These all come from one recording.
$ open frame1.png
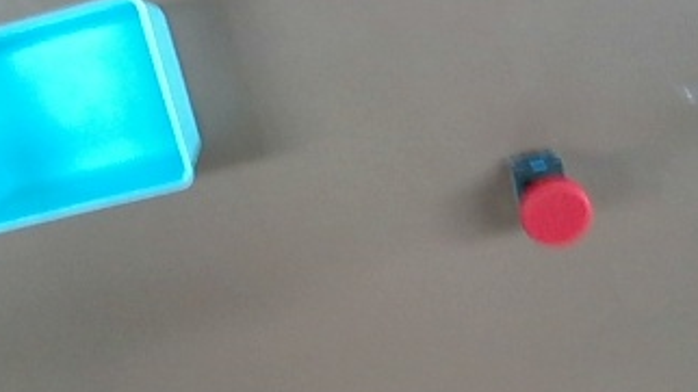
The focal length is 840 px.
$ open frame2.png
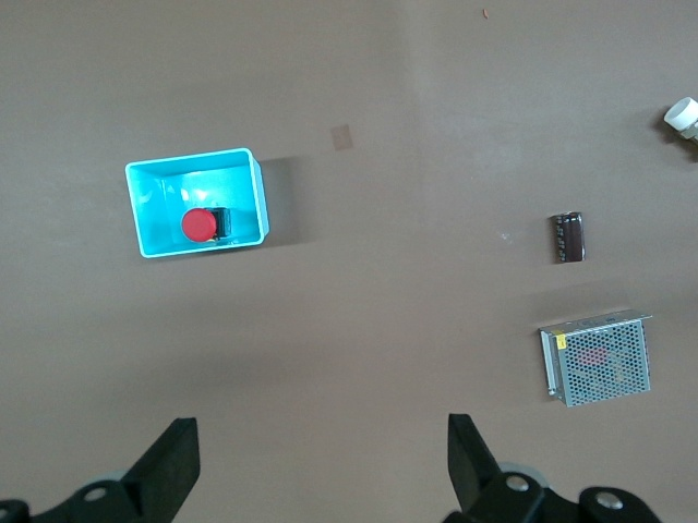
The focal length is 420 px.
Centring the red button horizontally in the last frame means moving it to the right.
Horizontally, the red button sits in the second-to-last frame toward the right.
